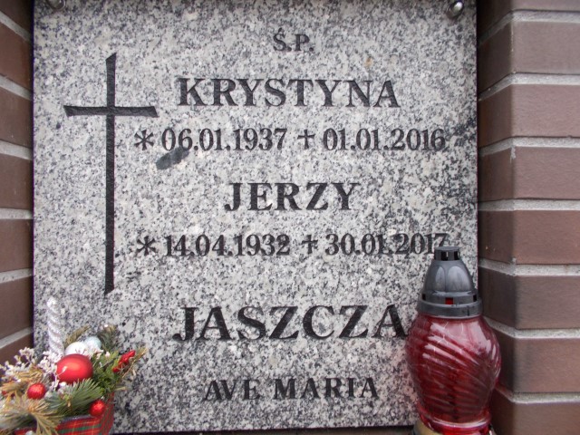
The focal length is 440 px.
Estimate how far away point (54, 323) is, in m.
0.513
